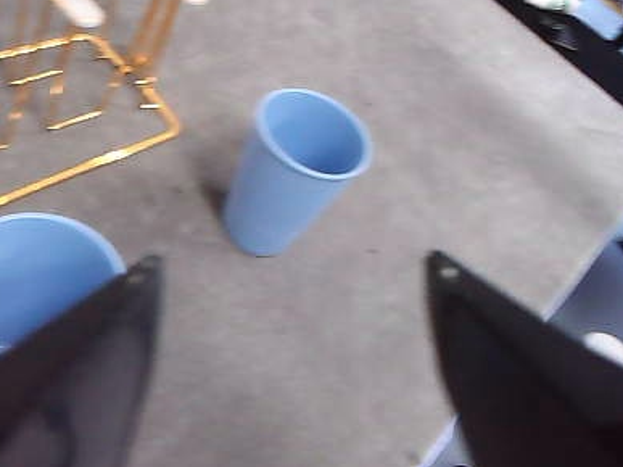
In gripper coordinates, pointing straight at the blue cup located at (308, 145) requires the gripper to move down.
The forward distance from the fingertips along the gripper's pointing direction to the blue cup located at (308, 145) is 0.377 m.
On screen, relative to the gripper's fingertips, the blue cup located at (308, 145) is higher.
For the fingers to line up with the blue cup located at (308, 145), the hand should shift 0.011 m to the right.
